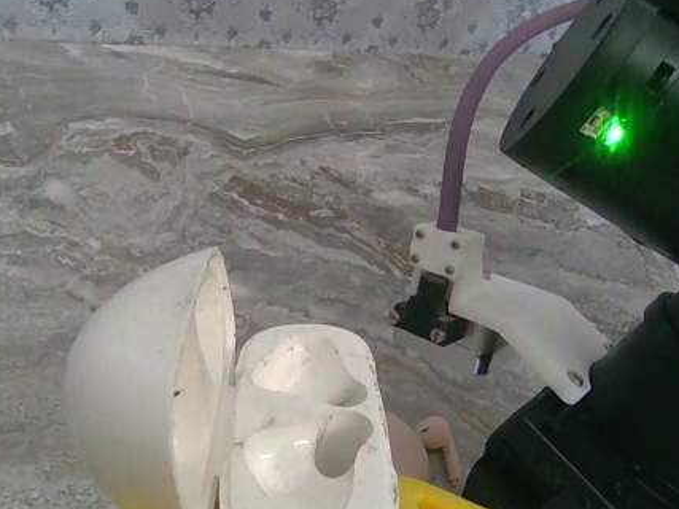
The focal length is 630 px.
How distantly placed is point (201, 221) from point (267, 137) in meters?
0.107

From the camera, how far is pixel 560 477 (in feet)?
0.605

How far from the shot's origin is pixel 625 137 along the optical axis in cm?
15.0

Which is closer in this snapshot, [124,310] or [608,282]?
[124,310]

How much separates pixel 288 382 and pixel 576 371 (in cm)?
14.2

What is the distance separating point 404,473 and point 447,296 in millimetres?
85

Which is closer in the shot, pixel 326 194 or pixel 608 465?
pixel 608 465

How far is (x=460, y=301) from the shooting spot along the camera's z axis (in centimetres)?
22.5

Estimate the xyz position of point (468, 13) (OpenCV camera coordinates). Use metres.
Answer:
(0.128, -0.242, 0.648)

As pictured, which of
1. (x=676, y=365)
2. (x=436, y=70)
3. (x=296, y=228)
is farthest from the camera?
(x=436, y=70)

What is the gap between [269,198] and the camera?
0.397 meters

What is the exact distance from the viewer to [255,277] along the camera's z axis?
1.131 feet

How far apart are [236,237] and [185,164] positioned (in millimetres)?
70

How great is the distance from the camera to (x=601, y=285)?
434 millimetres

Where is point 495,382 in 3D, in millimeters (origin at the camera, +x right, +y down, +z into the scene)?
(84, 70, 342)

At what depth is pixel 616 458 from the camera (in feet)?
0.616

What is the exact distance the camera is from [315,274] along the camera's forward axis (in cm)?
36.1

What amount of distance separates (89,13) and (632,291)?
45.2 cm

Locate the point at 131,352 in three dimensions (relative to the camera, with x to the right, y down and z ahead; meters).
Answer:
(-0.022, 0.010, 0.064)

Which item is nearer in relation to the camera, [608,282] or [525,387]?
[525,387]

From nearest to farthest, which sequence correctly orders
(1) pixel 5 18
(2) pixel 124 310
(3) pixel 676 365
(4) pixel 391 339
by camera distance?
(2) pixel 124 310, (3) pixel 676 365, (4) pixel 391 339, (1) pixel 5 18

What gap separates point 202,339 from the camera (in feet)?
0.251

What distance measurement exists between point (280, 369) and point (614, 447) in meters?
0.141
